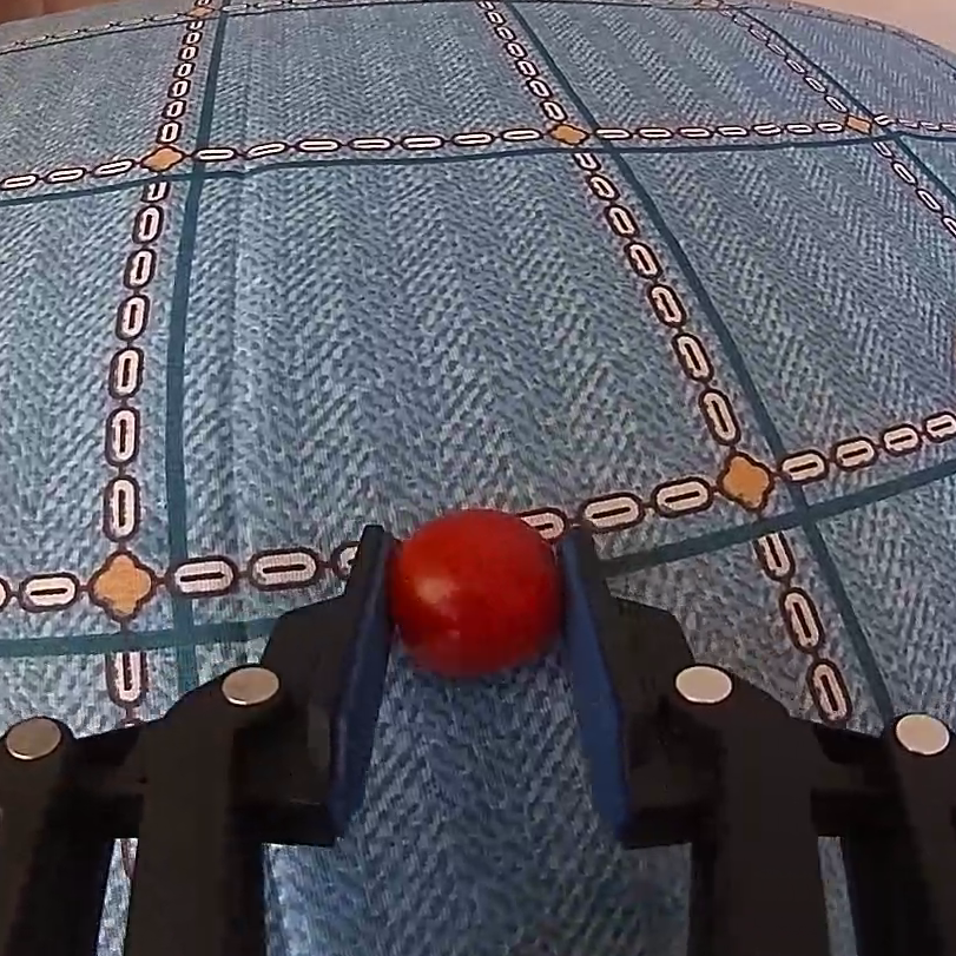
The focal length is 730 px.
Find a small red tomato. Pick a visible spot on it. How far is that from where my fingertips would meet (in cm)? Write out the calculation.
Where the fingertips would meet: pixel (468, 559), depth ≈ 13.1 cm
Small red tomato: pixel (475, 599), depth ≈ 10.4 cm
Forward = object depth − fingertip depth = 10.4 − 13.1 = -2.7 cm
Right of the fingertips ≈ 0.1 cm
Down from the fingertips ≈ -0.1 cm
Total distance = √(forward² + right² + down²) = √((-2.7)² + 0.1² + (-0.1)²) = 2.7 cm
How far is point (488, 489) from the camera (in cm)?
13.9
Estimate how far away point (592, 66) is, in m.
0.26
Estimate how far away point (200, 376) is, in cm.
14.7
